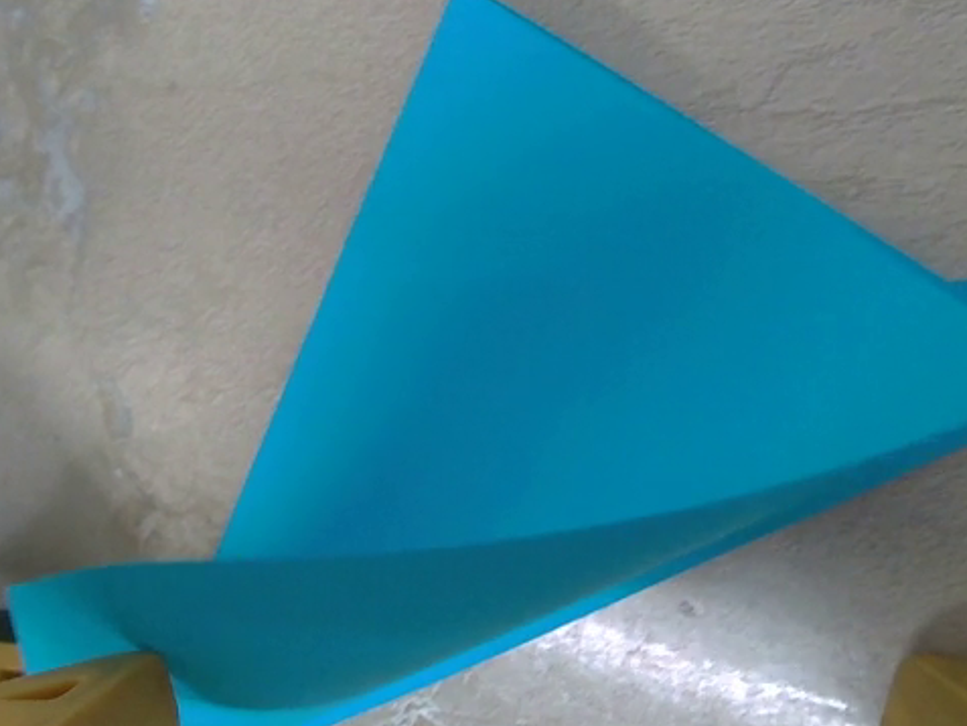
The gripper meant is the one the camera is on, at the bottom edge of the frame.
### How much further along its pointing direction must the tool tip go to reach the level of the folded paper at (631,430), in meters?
0.019

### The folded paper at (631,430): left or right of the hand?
right

